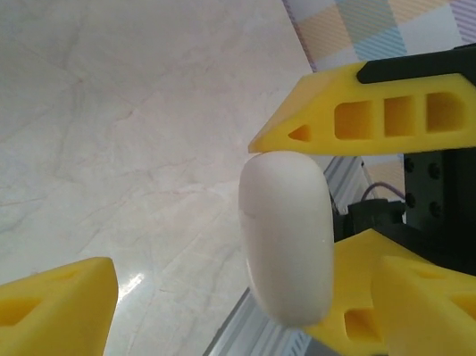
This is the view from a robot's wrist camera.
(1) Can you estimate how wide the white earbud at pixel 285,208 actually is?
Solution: roughly 2.2 cm
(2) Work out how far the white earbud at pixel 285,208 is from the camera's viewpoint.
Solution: About 8.0 cm.
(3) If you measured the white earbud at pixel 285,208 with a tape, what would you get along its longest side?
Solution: I'd guess 4.1 cm.
